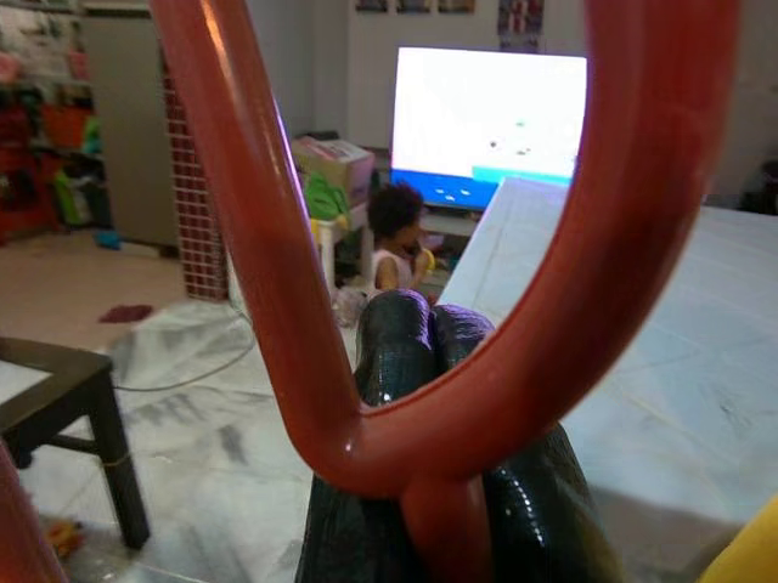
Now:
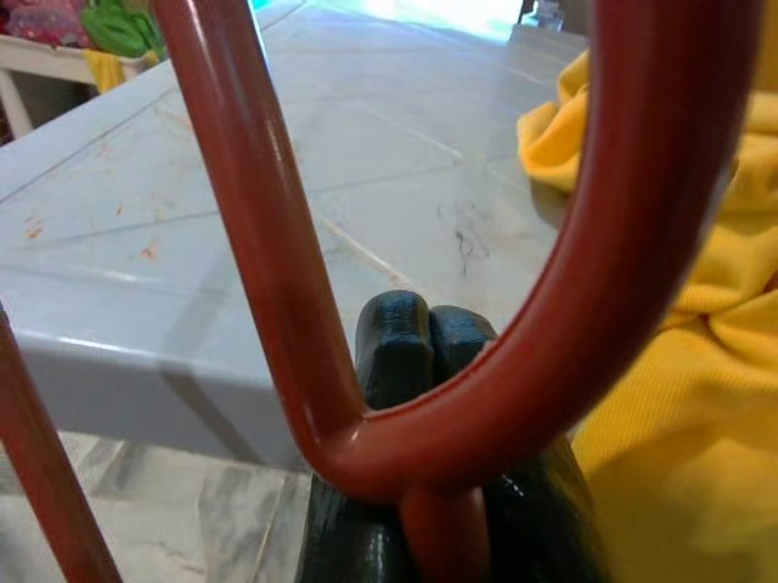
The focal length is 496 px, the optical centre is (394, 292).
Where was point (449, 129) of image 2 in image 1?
[675, 318]
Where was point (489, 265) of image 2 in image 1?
[755, 433]
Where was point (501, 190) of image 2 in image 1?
[739, 373]
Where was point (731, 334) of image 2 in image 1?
out of view
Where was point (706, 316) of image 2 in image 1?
out of view
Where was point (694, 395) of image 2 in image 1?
out of view
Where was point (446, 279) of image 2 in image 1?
[729, 442]
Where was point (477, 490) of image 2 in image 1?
on the gripper
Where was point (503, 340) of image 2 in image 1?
on the gripper
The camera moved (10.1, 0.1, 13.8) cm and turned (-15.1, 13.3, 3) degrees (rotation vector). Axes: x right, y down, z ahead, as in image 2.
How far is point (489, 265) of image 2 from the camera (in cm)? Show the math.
Match in image 1: (755, 433)
Lens distortion: small
With the camera's turn undone = (755, 433) rotated by (15.1, -13.3, -3) degrees = (596, 276)
Disparity in x = 596 - 489 = 107 px
Pixels from centre = 596 - 394 = 202 px
Depth = (focal length × move right - pixels from centre × move ahead) / disparity = (496 × 10.1 - 202 × 13.8) / 107 = (5009.6 - 2787.6) / 107 = 2222 / 107 = 20.8 cm
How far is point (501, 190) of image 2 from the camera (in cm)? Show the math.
Match in image 1: (739, 373)
Lens distortion: small
With the camera's turn undone = (739, 373) rotated by (15.1, -13.3, -3) degrees = (589, 226)
Disparity in x = 589 - 501 = 88 px
Pixels from centre = 589 - 394 = 195 px
Depth = (focal length × move right - pixels from centre × move ahead) / disparity = (496 × 10.1 - 195 × 13.8) / 88 = (5009.6 - 2691) / 88 = 2318.6 / 88 = 26.3 cm
